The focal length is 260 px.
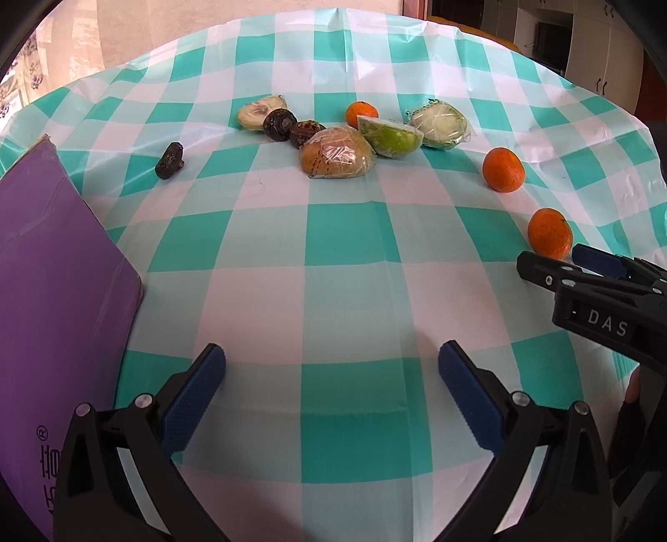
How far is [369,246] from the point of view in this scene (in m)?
0.158

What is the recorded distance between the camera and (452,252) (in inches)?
6.09

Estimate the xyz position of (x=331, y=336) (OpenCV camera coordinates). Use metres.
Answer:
(-0.001, 0.030, 0.123)

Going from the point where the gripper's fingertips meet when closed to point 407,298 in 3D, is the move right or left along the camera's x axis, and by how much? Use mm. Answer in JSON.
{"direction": "right", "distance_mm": 41}

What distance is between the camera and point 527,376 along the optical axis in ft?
0.338

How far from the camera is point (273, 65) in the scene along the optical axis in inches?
10.40

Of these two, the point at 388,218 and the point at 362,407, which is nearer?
the point at 362,407

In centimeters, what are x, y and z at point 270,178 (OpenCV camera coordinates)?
(-5.4, -8.3, 20.7)

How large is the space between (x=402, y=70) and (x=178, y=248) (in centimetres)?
36.5

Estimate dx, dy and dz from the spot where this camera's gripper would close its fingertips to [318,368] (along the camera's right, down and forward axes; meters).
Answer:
(-0.006, 0.009, -0.017)

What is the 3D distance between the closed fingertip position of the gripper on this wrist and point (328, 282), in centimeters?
3.3

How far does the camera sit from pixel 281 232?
16.5 cm

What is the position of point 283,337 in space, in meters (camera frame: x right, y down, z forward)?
(-0.024, 0.031, 0.123)

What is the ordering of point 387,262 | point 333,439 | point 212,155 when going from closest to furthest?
point 333,439 < point 387,262 < point 212,155

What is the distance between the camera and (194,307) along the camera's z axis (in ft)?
0.435

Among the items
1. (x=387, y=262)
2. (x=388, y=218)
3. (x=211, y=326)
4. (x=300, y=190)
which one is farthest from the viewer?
(x=300, y=190)

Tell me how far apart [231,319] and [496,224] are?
20.1cm

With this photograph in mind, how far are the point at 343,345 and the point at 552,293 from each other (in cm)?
15.4

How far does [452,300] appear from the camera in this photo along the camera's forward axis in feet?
0.439

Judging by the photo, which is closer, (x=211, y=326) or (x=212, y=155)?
(x=211, y=326)

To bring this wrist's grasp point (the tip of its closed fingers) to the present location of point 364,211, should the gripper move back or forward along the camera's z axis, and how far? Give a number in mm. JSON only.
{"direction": "forward", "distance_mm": 47}

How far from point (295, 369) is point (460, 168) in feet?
0.783

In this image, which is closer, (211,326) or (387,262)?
(211,326)

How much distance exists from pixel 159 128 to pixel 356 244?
28.7cm

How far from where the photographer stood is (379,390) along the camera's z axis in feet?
0.350

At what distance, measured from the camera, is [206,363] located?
0.092 meters

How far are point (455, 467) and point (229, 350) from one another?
124 millimetres
